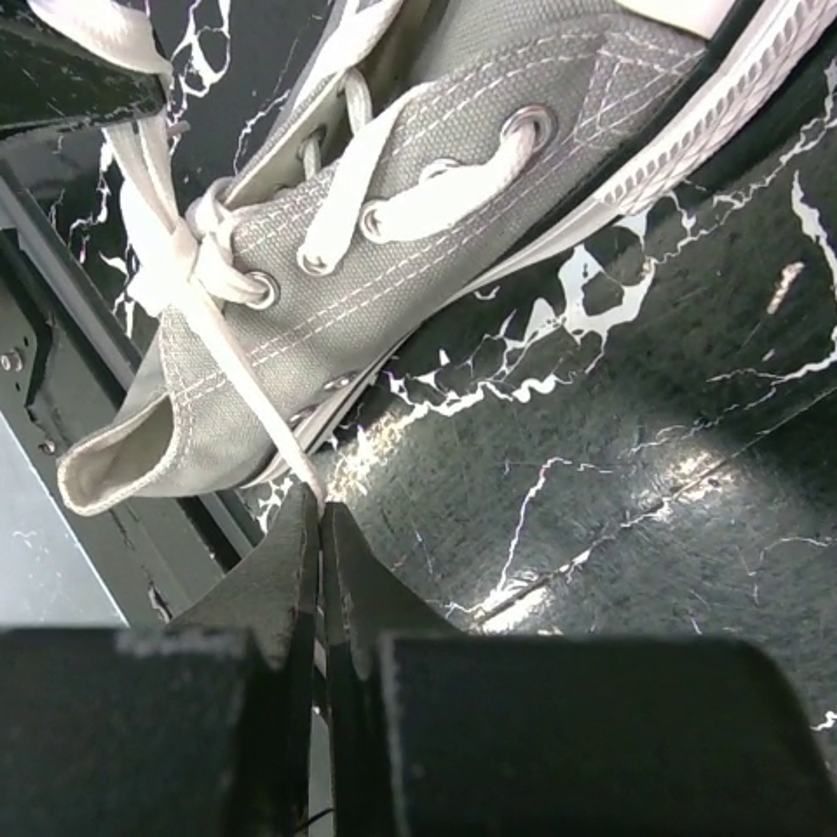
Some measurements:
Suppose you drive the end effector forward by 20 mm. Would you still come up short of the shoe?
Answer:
yes
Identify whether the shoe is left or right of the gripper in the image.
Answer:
I'm going with right.
